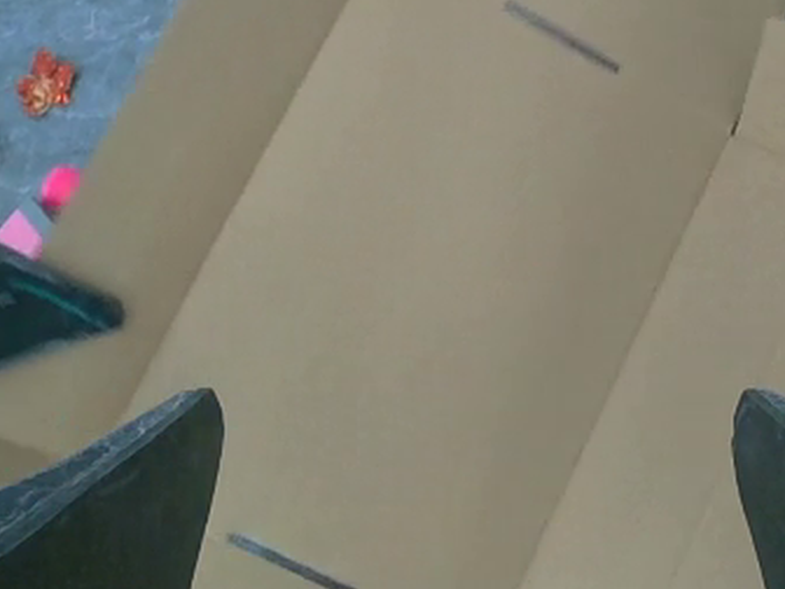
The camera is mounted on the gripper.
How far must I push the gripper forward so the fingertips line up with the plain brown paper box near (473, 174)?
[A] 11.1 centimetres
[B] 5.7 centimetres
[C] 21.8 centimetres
[C] 21.8 centimetres
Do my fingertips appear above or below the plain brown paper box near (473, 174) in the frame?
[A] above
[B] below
[B] below
